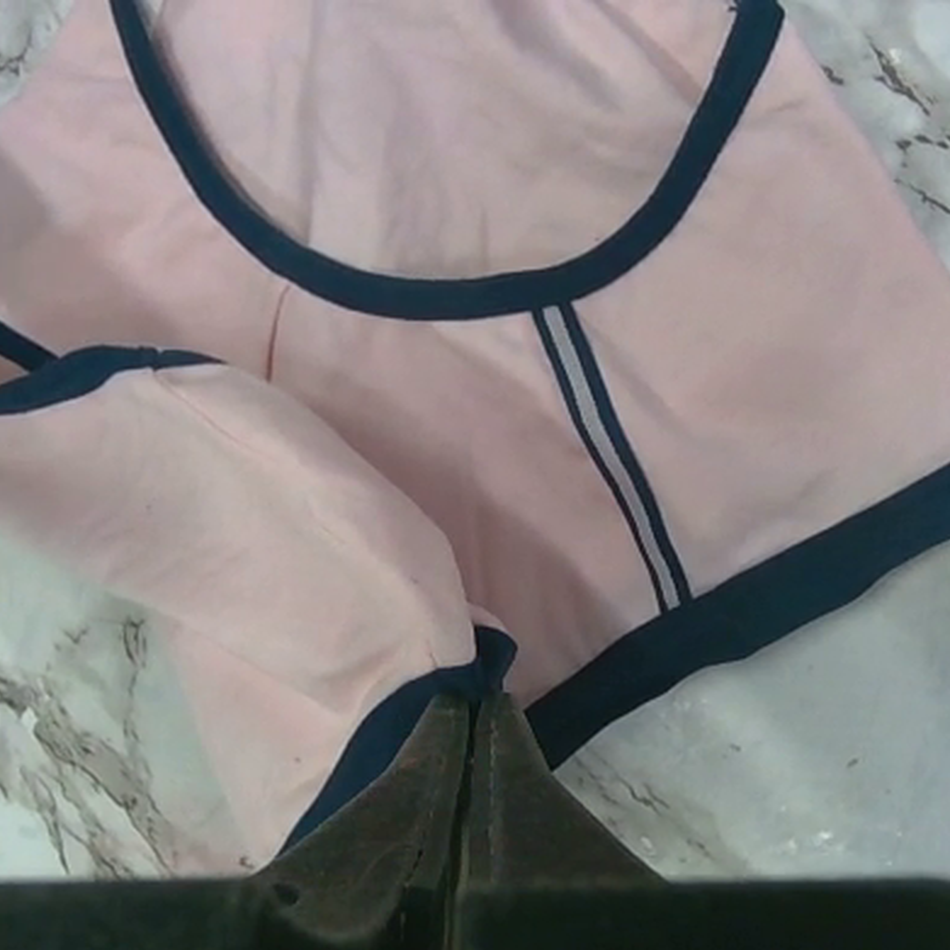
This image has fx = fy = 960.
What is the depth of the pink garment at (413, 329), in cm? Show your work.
Physical size ≈ 20.4 cm
Opposite edges: (25, 539), (835, 101)
Size in the image = √((835 − 25)² + (539 − 101)²) = 921 px
Distance from the camera = focal length × physical size / size in the image = 960 × 20.4 / 921 = 21.3 cm
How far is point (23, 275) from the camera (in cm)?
24.3
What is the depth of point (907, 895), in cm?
3.4
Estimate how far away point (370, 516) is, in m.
0.200
